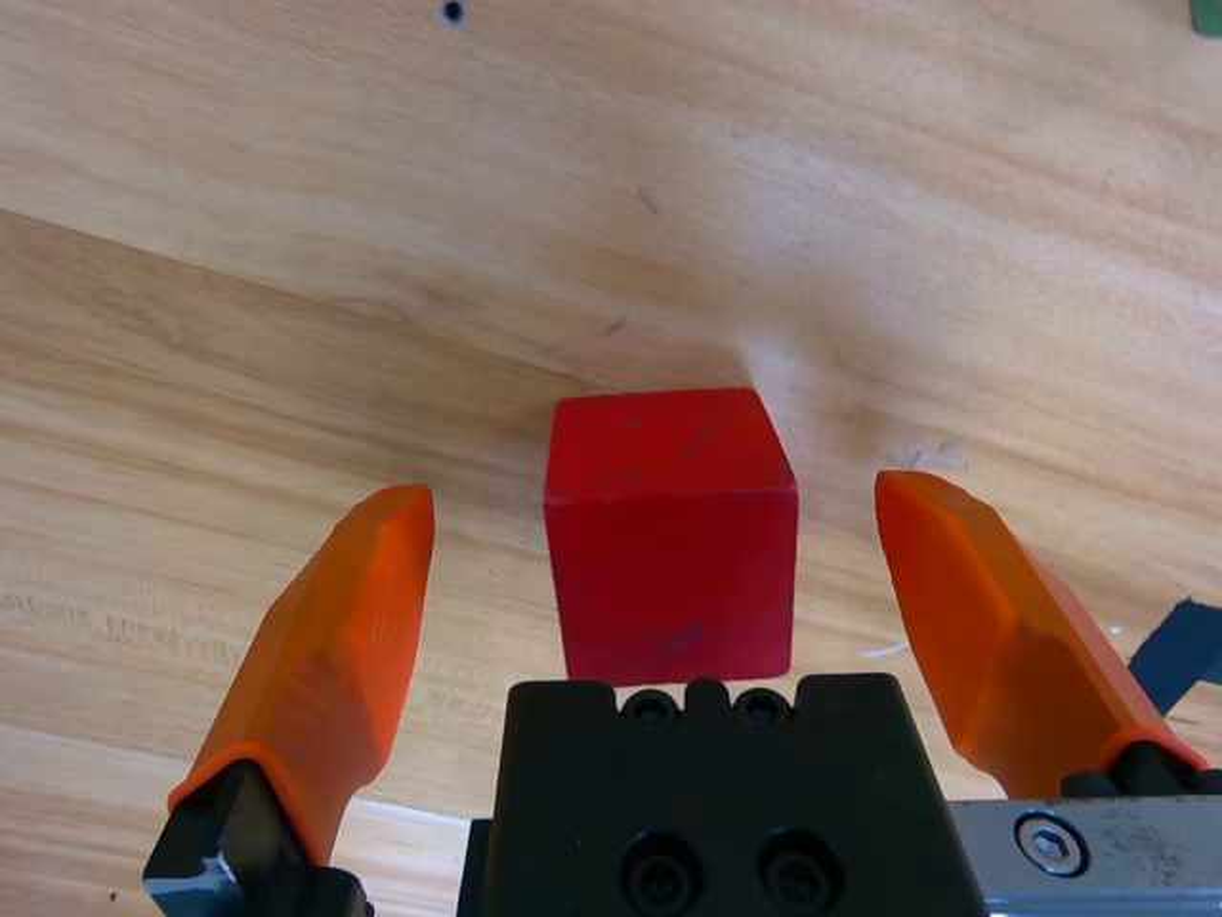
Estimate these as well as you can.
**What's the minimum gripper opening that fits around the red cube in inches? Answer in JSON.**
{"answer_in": 1.5}

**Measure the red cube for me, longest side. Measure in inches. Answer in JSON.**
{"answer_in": 2.1}

